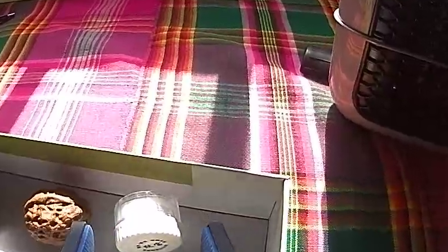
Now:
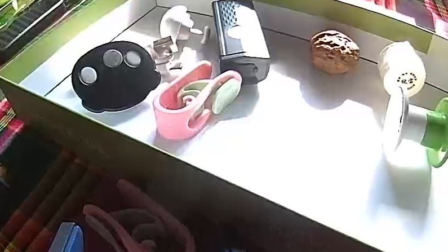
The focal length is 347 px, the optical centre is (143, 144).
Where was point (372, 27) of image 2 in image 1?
[111, 166]
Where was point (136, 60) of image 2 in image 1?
out of view
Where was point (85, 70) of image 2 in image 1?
out of view
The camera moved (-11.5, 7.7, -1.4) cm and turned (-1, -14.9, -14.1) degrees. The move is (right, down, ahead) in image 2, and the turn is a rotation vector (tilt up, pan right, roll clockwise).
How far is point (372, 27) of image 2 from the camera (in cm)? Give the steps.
Match in image 1: (111, 166)
Lens distortion: too large to triangulate
Depth by eye: about 16.5 cm
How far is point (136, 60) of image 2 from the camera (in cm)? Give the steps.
Match in image 1: out of view, so can't triangulate
Depth by eye: about 18.4 cm
